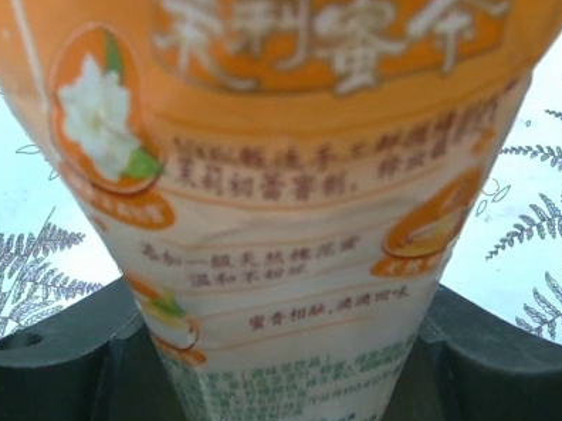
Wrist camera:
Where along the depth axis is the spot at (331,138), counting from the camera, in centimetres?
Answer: Looks like 5.0 cm.
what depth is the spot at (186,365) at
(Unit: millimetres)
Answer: The spot at (186,365) sits about 84 mm away.
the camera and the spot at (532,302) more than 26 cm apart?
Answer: Nope.
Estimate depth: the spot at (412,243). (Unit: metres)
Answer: Around 0.065 m.
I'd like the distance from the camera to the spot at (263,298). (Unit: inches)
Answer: Maybe 2.7 in.
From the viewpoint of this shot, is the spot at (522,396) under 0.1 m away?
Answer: Yep.
